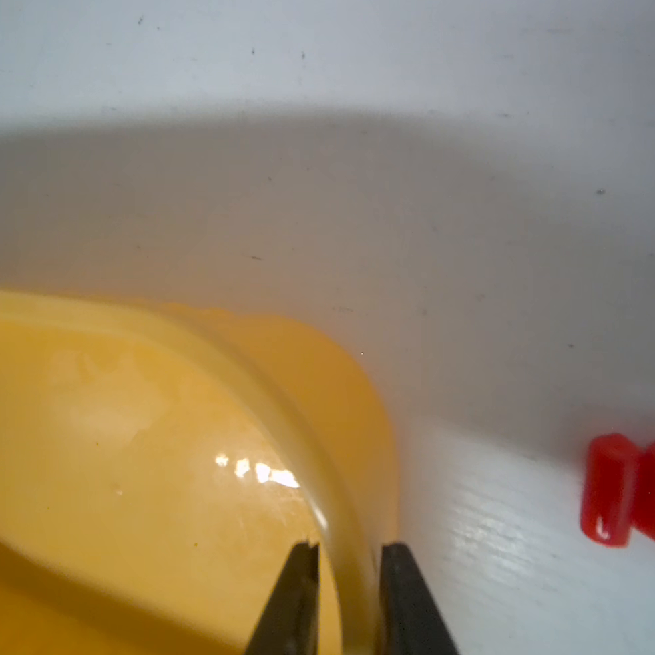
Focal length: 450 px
### Sideways, where's the yellow tray at (21, 489) compared to the fingertips (inches)?
left by 5.3 inches

